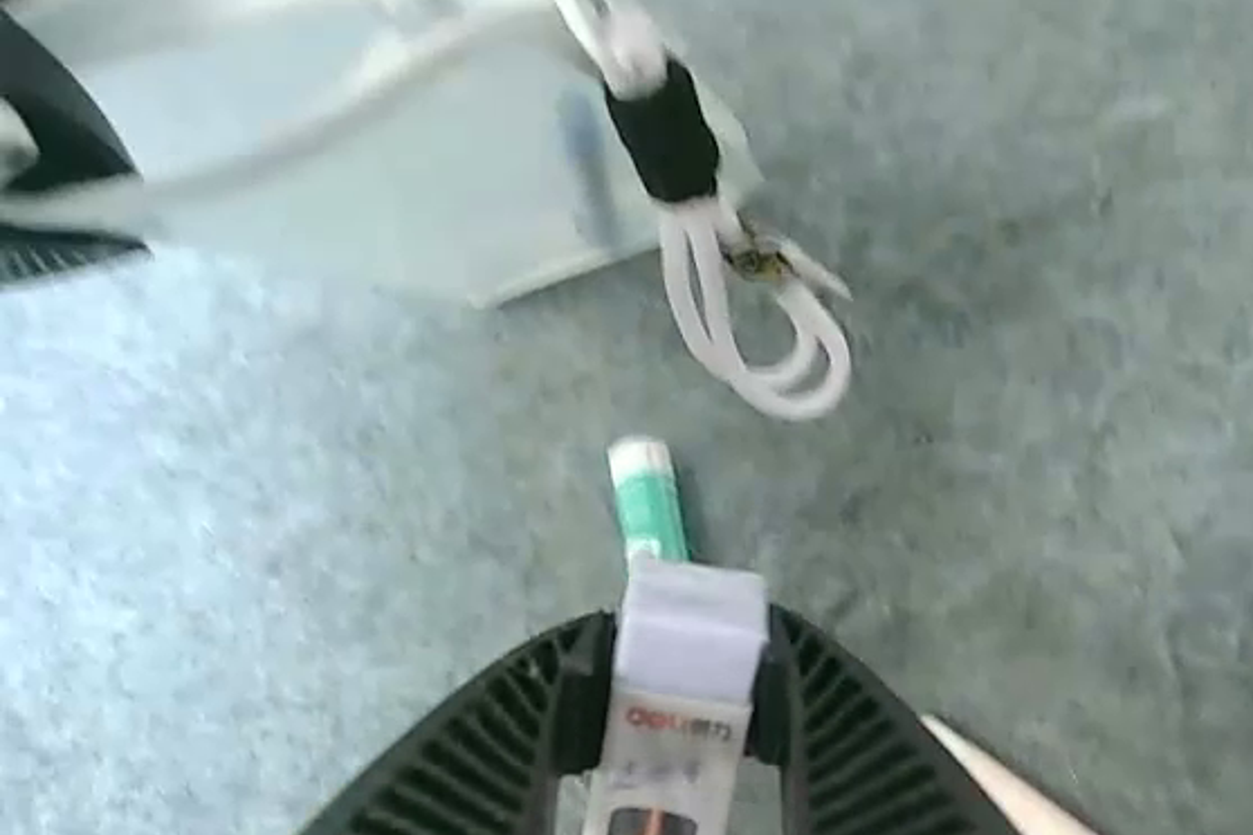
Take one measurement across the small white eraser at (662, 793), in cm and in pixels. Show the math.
Real size ≈ 1.8 cm
Opposite edges: (590, 781), (729, 806)
Apparent size = √((729 − 590)² + (806 − 781)²) = 141 px
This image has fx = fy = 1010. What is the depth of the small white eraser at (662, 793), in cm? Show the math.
Depth = focal length × real size ÷ apparent size = 1010 × 1.8 ÷ 141 = 12.9 cm
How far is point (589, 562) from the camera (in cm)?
33.6
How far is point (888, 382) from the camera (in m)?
0.327
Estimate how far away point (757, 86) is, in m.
0.394
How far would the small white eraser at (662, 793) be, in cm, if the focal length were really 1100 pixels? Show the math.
Depth = focal length × real size ÷ apparent size = 1100 × 1.8 ÷ 141 = 14.0 cm
